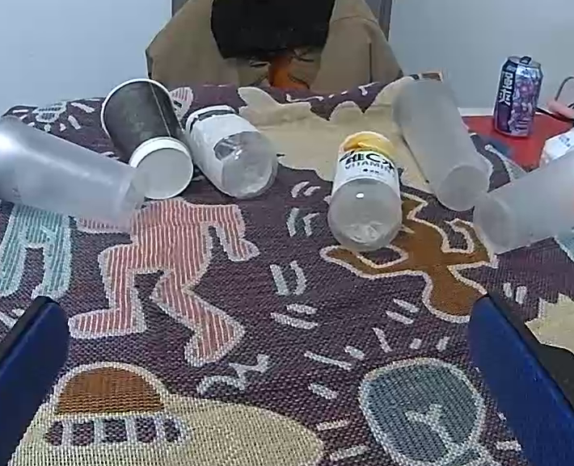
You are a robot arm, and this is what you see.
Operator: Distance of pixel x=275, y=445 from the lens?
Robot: About 27.4 centimetres
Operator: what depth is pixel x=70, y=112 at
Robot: About 58.2 centimetres
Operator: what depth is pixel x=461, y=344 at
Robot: About 34.2 centimetres
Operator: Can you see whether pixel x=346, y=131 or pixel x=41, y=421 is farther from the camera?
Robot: Pixel x=346, y=131
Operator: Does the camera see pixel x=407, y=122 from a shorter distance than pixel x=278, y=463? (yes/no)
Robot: No
